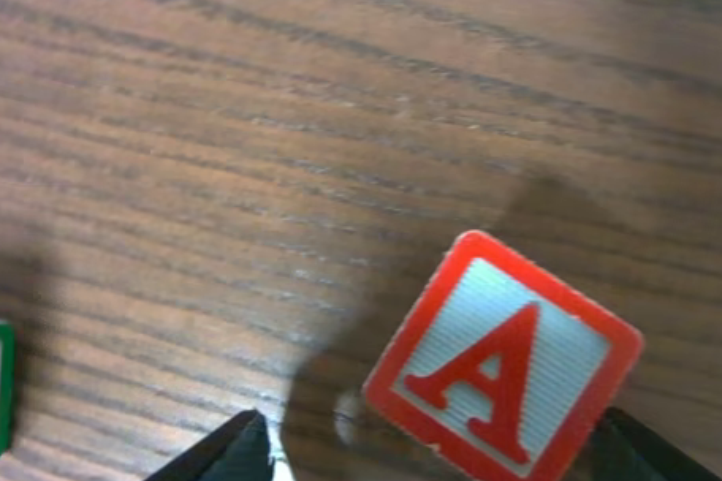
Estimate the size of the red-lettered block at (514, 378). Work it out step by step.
Physical span ≈ 2.9 cm
Opposite edges: (412, 312), (591, 427)
Span in pixels = √((591 − 412)² + (427 − 312)²) = 213 px
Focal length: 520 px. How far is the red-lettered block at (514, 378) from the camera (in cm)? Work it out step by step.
Distance = focal length × physical span ÷ span in pixels = 520 × 2.9 ÷ 213 = 7.1 cm
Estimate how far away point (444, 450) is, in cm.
7.3
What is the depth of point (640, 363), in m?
0.099
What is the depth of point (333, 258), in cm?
10.7
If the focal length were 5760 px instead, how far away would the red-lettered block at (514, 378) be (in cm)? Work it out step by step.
Distance = focal length × physical span ÷ span in pixels = 5760 × 2.9 ÷ 213 = 78.4 cm
